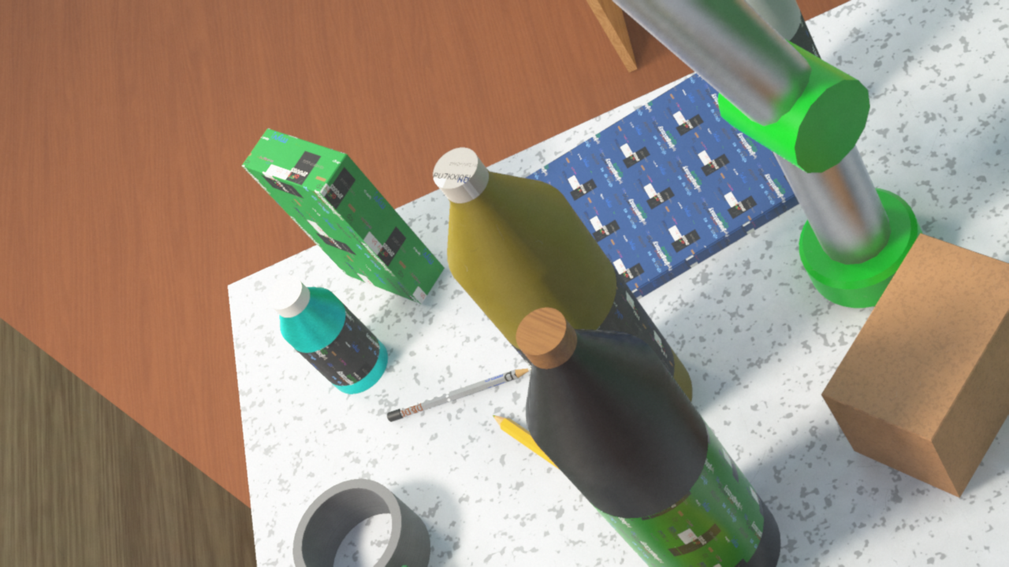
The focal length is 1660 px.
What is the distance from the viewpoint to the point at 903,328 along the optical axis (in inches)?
42.30

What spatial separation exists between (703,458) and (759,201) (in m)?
0.323

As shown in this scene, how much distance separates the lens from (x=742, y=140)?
51.45 inches

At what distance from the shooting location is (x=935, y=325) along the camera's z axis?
1066 mm

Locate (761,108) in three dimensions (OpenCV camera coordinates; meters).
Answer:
(0.158, -0.108, 1.023)

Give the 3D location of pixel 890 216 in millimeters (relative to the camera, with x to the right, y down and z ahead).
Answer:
(276, -48, 1186)

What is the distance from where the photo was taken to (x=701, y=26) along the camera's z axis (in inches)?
37.07

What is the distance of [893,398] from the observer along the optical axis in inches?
41.41

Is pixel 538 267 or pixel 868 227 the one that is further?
pixel 868 227

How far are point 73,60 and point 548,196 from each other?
91.15 inches

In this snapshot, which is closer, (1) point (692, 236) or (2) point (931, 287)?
(2) point (931, 287)

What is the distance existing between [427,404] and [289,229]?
4.630 ft

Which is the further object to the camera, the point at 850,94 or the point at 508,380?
the point at 508,380

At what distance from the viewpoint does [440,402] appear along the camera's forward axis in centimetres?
130.8

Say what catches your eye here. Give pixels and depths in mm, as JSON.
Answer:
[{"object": "bottle", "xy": [640, 449], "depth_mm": 948}]

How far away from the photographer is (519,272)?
1.030m

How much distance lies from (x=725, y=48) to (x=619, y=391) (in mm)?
210

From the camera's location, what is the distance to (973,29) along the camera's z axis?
1284mm
